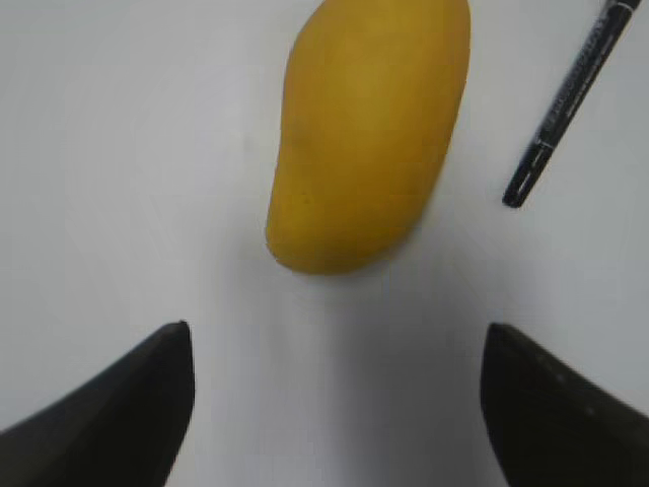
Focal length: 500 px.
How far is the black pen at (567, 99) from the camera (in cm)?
19.2
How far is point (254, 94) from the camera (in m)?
0.21
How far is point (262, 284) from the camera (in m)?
0.22
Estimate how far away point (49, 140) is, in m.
0.22
